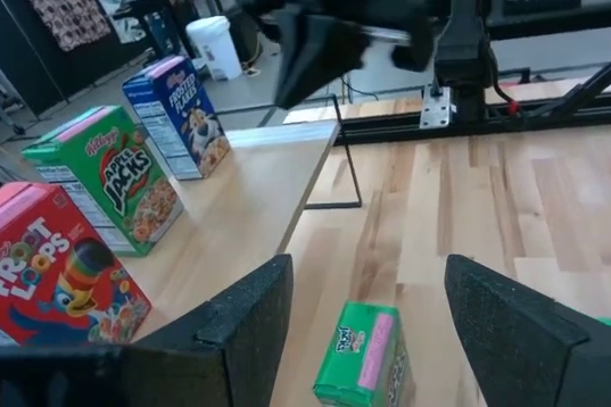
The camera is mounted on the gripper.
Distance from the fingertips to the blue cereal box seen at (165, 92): 34.9 cm.
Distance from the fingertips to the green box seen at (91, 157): 28.2 cm.
